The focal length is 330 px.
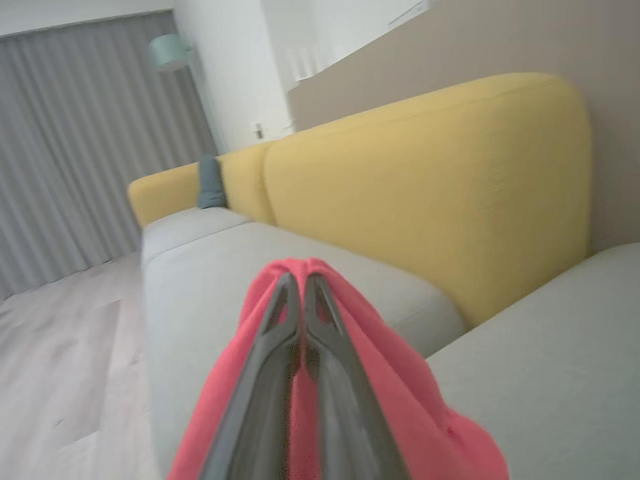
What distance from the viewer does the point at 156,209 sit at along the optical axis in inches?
94.58

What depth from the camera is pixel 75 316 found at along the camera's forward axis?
1868 millimetres

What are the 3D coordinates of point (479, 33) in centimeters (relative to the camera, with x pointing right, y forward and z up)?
(35.9, 75.9, 46.6)

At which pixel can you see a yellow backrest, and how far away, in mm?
(441,187), 610 mm

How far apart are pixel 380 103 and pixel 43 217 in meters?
3.201

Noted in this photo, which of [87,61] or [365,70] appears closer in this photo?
[365,70]

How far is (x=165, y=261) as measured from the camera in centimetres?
115.8

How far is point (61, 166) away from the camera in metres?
2.794

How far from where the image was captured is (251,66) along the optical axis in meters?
1.934

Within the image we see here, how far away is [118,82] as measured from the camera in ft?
9.617

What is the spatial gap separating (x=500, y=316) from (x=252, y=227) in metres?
1.068

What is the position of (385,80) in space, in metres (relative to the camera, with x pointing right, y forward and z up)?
(0.203, 1.057, 0.504)

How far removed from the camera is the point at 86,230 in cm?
296.6

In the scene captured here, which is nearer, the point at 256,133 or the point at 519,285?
the point at 519,285

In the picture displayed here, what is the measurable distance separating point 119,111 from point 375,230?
318.0 cm

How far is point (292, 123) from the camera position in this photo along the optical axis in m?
1.731

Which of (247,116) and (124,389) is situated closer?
(124,389)

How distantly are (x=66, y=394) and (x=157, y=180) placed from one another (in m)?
1.665
